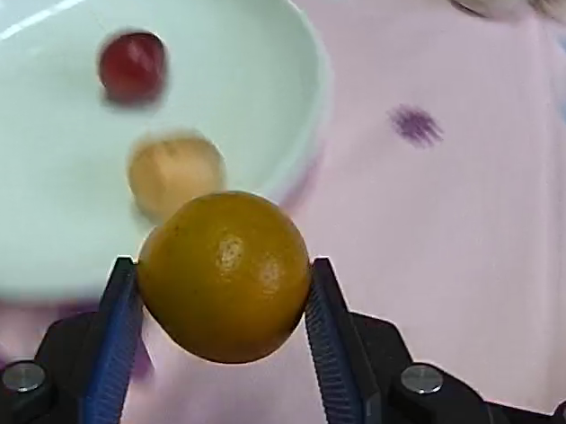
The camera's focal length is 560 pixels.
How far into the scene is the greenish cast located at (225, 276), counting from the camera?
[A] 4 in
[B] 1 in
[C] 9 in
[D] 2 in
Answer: A
